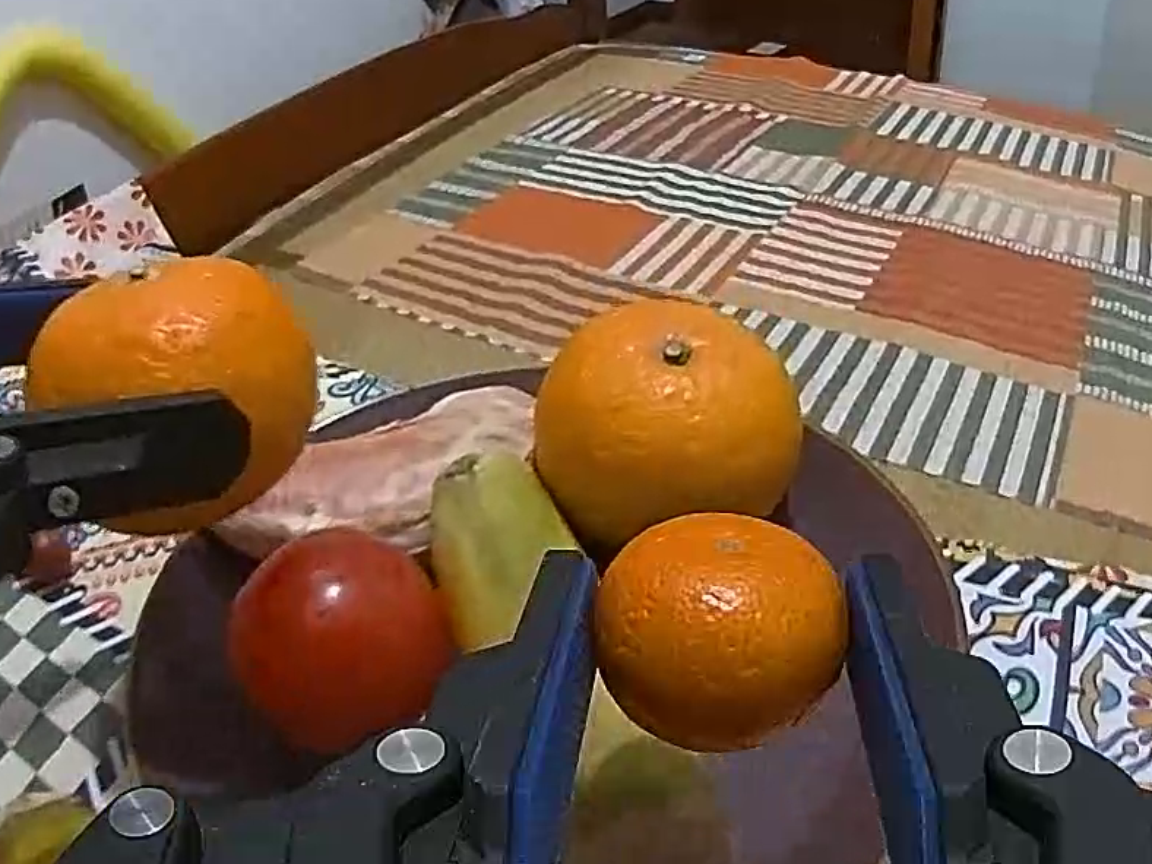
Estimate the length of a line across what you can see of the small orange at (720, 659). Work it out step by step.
Actual size ≈ 3.1 cm
Endpoints: (720, 512), (720, 753)
Size in the image = 753 − 512 = 241 px
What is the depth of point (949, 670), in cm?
9.1
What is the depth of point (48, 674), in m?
0.191
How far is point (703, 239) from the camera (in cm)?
80.0
